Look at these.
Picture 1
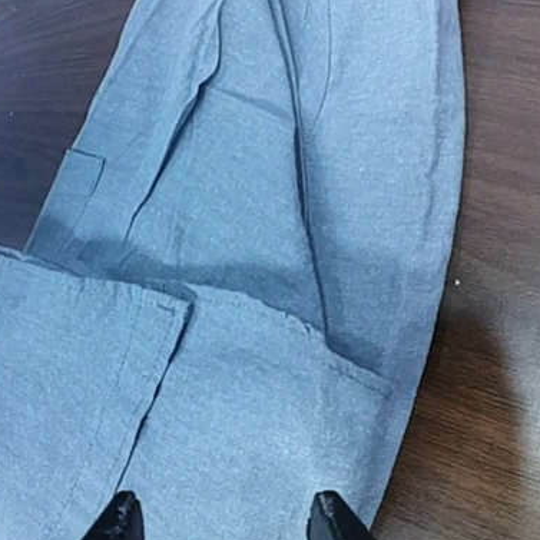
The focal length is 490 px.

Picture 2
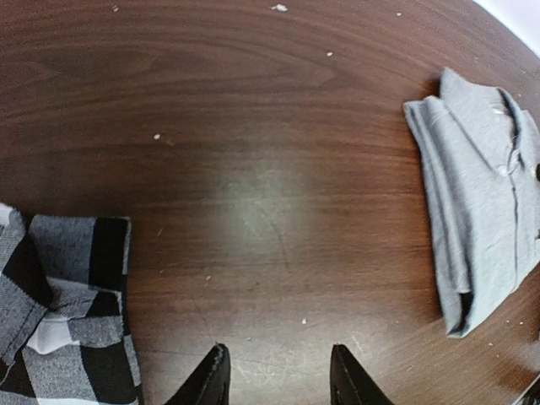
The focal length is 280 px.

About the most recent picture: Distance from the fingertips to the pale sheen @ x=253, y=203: 10 cm.
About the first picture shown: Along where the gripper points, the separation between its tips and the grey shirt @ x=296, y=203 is 12 cm.
